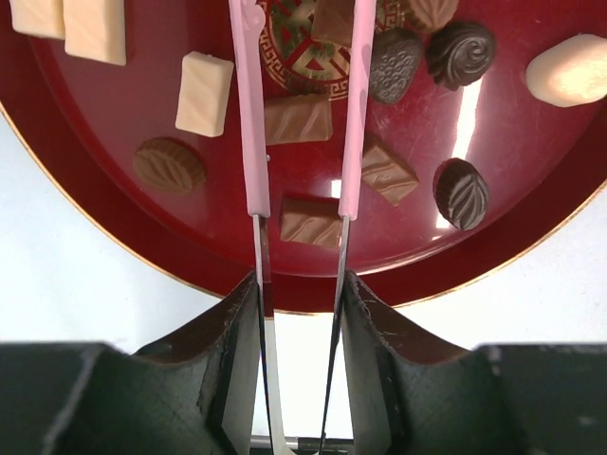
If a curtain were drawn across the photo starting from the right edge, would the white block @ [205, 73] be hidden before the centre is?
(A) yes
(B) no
B
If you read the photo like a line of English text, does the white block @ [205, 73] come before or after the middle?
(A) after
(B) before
B
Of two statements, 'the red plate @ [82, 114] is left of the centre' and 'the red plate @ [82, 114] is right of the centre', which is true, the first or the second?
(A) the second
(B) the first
B
